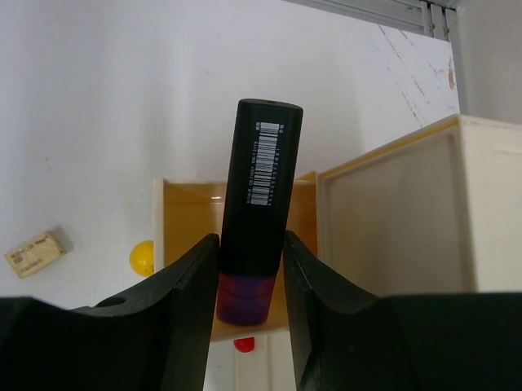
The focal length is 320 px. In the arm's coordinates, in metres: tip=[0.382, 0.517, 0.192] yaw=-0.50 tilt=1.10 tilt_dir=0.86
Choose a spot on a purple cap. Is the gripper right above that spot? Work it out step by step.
Purple cap: at (243, 296)
Going straight down, the gripper lands at: (251, 239)
Offset right in the picture ≈ -0.004 m
Offset up in the picture ≈ -0.025 m
Picture right, in the arm's axes = (cos(yaw), sin(yaw)) = (cos(-0.50), sin(-0.50)) = (0.878, -0.479)
Picture up, in the arm's axes = (-sin(yaw), cos(yaw)) = (0.479, 0.878)
Move = offset right × picture right + offset up × picture up = -0.004 × (0.878, -0.479) + (-0.025) × (0.479, 0.878) = (-0.015, -0.020) m
New position = tip + move = (0.382, 0.517) + (-0.015, -0.020) = (0.367, 0.497) m
Length of the move = √((-0.015)² + (-0.020)²) = 0.025 m
Lined up (within 0.02 m)? 0.025 ≥ 0.02, so no
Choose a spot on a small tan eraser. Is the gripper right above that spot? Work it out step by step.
Small tan eraser: at (37, 252)
Going straight down, the gripper lands at: (251, 239)
Offset right in the picture ≈ -0.117 m
Offset up in the picture ≈ -0.003 m
Picture right, in the arm's axes = (cos(yaw), sin(yaw)) = (cos(-0.50), sin(-0.50)) = (0.878, -0.479)
Picture up, in the arm's axes = (-sin(yaw), cos(yaw)) = (0.479, 0.878)
Move = offset right × picture right + offset up × picture up = -0.117 × (0.878, -0.479) + (-0.003) × (0.479, 0.878) = (-0.104, 0.053) m
New position = tip + move = (0.382, 0.517) + (-0.104, 0.053) = (0.278, 0.570) m
Length of the move = √((-0.104)² + 0.053²) = 0.117 m
Lined up (within 0.02 m)? 0.117 ≥ 0.02, so no
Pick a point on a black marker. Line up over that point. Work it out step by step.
Black marker: at (265, 144)
Going straight down, the gripper lands at: (251, 239)
Offset right in the picture ≈ -0.008 m, ignoring height (the point only appears right of the landing spot because of the viewpoint)
Offset up in the picture ≈ 0.032 m
Picture right, in the arm's axes = (cos(yaw), sin(yaw)) = (cos(-0.50), sin(-0.50)) = (0.878, -0.479)
Picture up, in the arm's axes = (-sin(yaw), cos(yaw)) = (0.479, 0.878)
Move = offset right × picture right + offset up × picture up = -0.008 × (0.878, -0.479) + 0.032 × (0.479, 0.878) = (0.008, 0.032) m
New position = tip + move = (0.382, 0.517) + (0.008, 0.032) = (0.390, 0.549) m
Length of the move = √(0.008² + 0.032²) = 0.033 m
Already lined up (within 0.02 m)? 0.033 ≥ 0.02, so no
